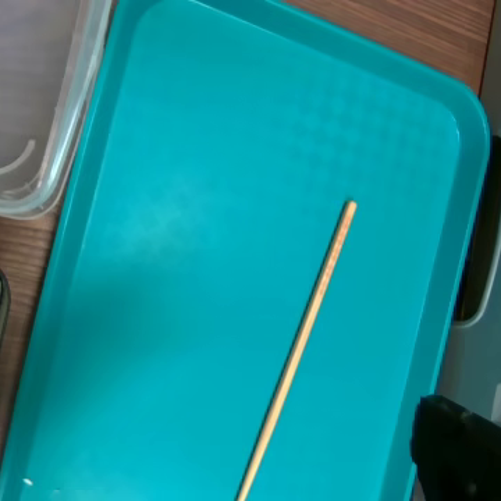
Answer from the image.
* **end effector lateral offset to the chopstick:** Right: 92 mm
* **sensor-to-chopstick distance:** 334 mm
